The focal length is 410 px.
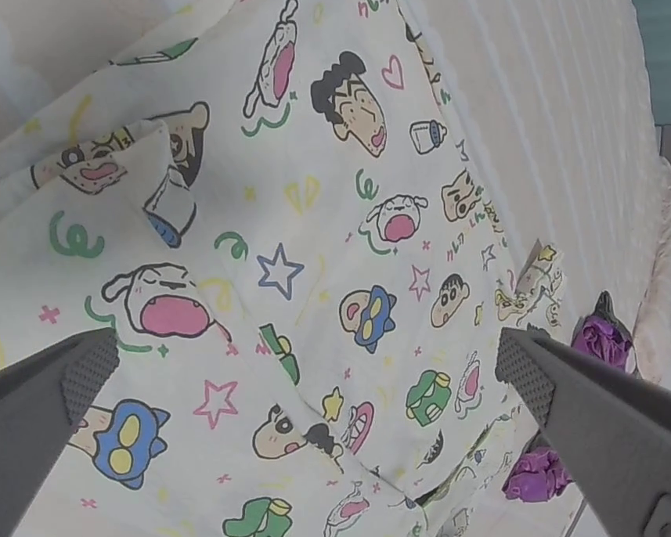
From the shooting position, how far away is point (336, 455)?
0.248 meters

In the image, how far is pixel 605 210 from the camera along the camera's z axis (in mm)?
684

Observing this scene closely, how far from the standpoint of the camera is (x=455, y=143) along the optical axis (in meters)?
0.297

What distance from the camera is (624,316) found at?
3.271ft

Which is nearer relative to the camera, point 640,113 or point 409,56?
point 409,56

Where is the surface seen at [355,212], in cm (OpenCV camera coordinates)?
(1.2, -3.2, 23.9)

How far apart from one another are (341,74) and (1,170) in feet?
0.575

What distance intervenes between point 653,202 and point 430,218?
4.159 feet

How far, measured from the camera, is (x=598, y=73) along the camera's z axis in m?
0.571

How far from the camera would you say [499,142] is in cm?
35.3

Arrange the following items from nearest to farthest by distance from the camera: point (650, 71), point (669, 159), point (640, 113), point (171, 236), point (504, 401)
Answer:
point (171, 236)
point (504, 401)
point (640, 113)
point (650, 71)
point (669, 159)

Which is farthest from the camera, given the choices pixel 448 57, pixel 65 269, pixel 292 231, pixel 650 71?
pixel 650 71

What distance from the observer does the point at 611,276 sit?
796 millimetres

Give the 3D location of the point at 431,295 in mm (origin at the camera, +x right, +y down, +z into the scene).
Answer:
(73, 22, 316)

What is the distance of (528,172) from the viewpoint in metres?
0.406

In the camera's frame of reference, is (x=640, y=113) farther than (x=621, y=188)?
Yes

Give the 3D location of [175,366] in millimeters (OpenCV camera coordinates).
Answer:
(-67, 45, 173)

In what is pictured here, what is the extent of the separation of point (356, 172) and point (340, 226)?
33 mm

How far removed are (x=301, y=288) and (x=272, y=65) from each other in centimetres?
11.7

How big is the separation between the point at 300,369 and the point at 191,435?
0.068m

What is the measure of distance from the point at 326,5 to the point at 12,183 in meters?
0.178

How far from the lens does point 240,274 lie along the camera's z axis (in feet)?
0.633

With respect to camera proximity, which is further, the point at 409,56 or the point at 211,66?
the point at 409,56
